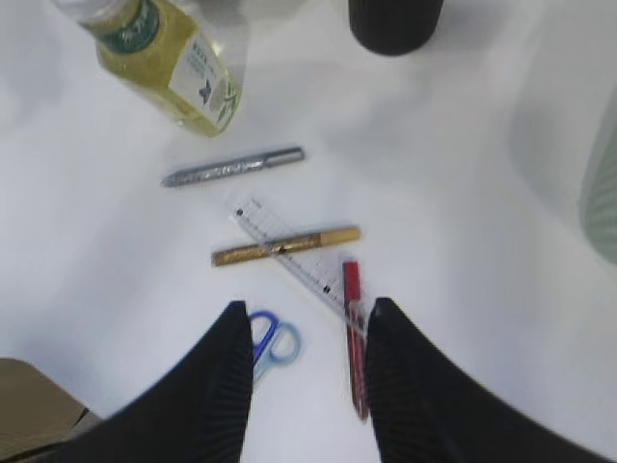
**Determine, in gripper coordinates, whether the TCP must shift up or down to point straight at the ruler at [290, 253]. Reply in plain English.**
For pointing at the ruler at [290, 253], the required vertical shift in the gripper's own frame is down.

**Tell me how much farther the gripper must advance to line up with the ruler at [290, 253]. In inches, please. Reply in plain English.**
For the fingertips to be even with the ruler at [290, 253], the arm must advance 10.3 inches.

